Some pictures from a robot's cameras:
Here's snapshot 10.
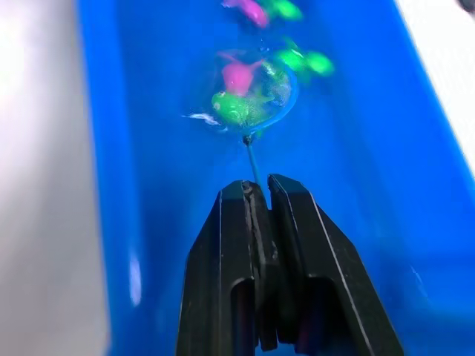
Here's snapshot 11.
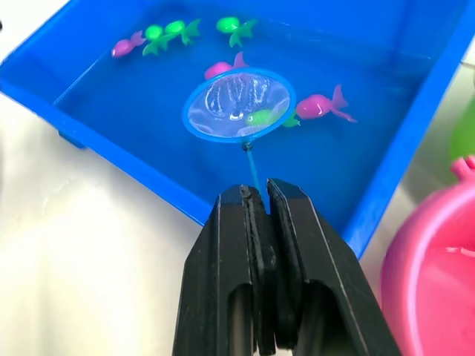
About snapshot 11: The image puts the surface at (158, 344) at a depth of 18.3 cm.
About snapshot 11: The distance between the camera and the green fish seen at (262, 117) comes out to 19.0 cm.
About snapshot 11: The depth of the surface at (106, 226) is 22.6 cm.
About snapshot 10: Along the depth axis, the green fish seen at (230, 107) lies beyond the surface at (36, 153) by 2.6 cm.
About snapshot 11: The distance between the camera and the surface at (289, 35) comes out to 24.4 cm.
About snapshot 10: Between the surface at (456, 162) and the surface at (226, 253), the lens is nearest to the surface at (226, 253).
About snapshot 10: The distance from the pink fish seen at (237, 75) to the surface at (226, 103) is 2.2 cm.
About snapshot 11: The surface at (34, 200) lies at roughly 25.5 cm from the camera.
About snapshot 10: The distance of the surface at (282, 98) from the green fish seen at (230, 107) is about 3.1 cm.
